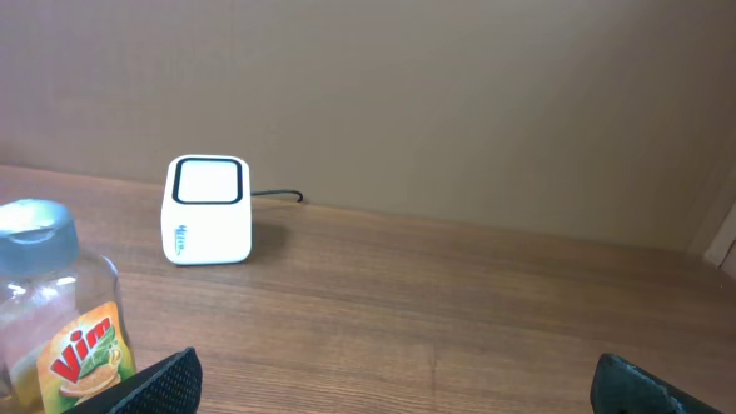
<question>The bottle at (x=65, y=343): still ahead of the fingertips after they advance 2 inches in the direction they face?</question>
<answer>Yes</answer>
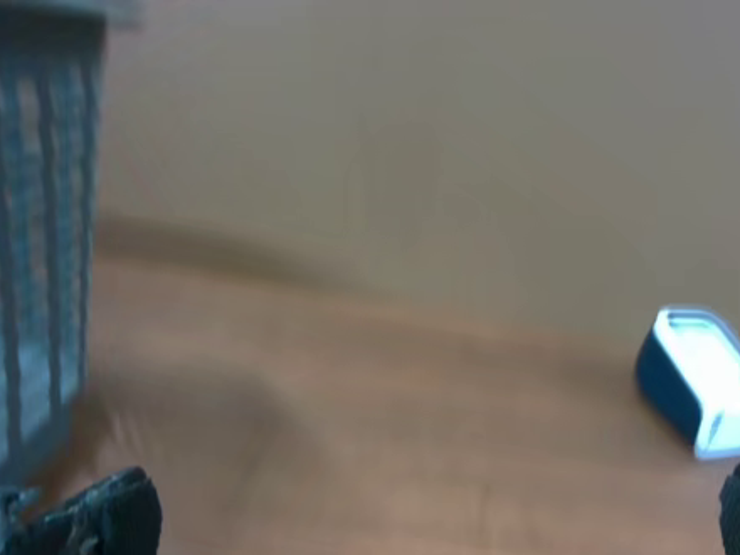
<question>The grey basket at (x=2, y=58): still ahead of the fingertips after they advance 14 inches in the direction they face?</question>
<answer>No</answer>
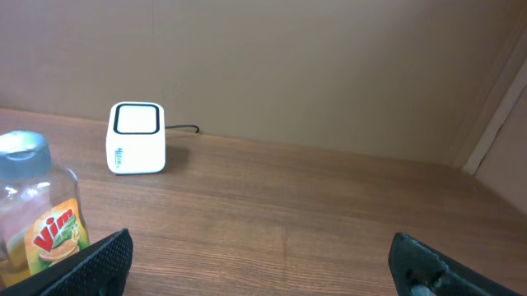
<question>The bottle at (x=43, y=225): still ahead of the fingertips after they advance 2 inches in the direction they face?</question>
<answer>Yes</answer>
